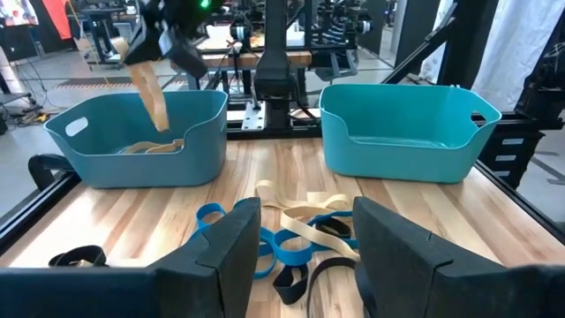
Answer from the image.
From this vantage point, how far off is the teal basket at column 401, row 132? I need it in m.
The teal basket at column 401, row 132 lies at roughly 0.62 metres from the camera.
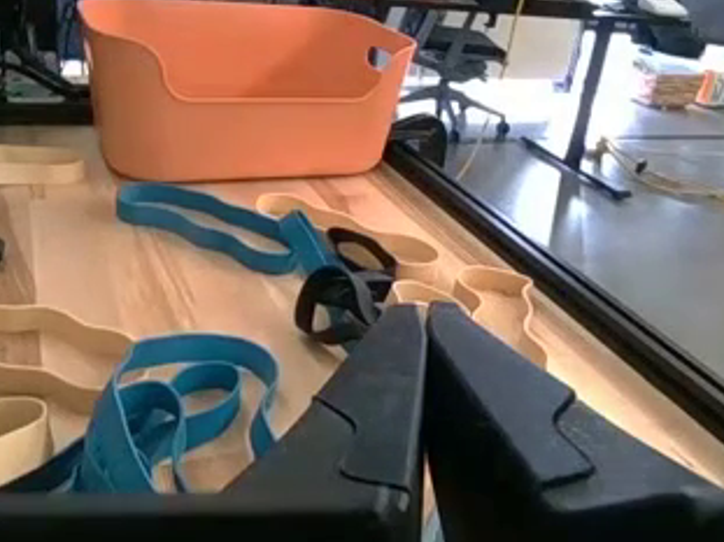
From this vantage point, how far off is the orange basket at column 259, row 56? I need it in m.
The orange basket at column 259, row 56 lies at roughly 0.77 metres from the camera.
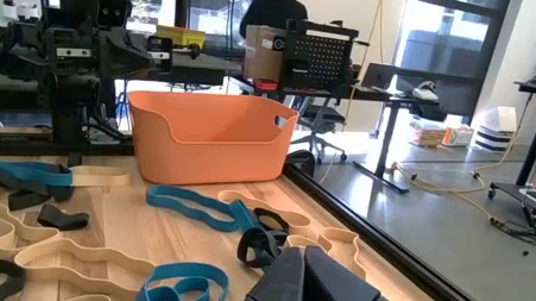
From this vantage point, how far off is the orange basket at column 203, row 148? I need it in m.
The orange basket at column 203, row 148 lies at roughly 0.59 metres from the camera.
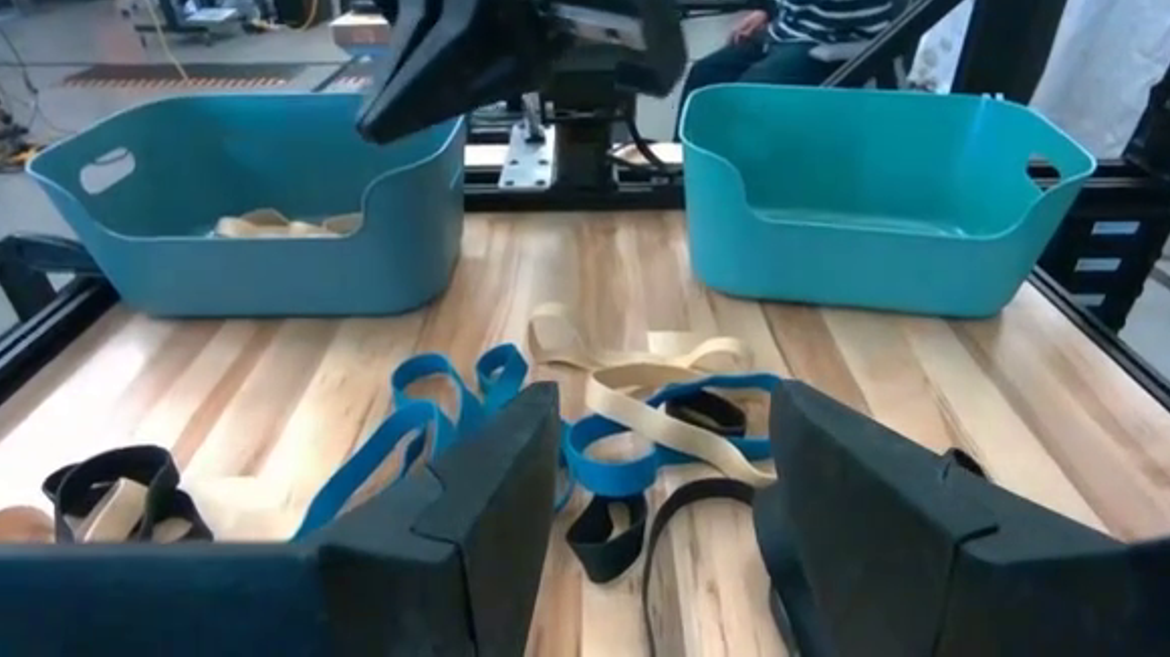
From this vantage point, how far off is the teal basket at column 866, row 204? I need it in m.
The teal basket at column 866, row 204 lies at roughly 0.62 metres from the camera.
